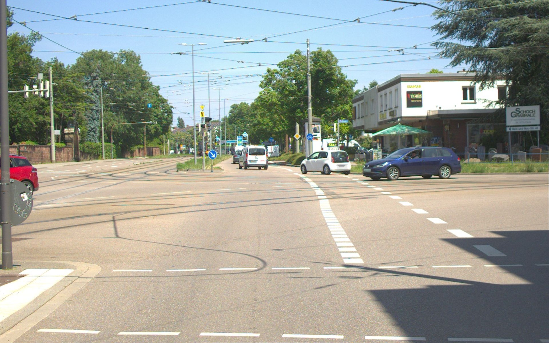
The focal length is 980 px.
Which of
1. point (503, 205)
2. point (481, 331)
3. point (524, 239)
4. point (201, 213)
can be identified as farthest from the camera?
point (503, 205)

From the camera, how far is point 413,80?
76860 mm

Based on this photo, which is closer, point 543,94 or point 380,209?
point 380,209

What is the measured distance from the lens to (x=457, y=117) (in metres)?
72.9

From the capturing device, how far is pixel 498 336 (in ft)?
26.6

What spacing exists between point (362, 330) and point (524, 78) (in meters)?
59.5

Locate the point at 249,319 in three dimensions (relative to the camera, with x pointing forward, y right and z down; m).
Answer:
(8.78, -0.21, 1.35)

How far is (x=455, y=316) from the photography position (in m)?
8.97

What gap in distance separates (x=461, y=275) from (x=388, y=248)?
9.43 ft

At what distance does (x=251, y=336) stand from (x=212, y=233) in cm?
931

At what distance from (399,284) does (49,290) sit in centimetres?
388

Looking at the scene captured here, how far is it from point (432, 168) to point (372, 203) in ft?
59.1

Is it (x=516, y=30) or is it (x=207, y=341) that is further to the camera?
(x=516, y=30)

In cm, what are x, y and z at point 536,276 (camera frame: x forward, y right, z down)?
(1153, 311, 127)

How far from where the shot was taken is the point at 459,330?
27.4ft

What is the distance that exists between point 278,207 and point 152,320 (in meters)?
15.7

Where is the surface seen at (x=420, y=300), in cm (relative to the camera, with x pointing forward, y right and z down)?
(991, 149, 133)

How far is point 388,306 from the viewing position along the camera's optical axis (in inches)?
375

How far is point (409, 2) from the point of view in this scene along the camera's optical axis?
27.9 meters

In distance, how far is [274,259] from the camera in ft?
44.1

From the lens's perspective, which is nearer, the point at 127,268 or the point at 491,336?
the point at 491,336

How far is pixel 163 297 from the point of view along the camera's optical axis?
1029cm

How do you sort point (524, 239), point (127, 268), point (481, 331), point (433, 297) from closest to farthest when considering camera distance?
point (481, 331) < point (433, 297) < point (127, 268) < point (524, 239)
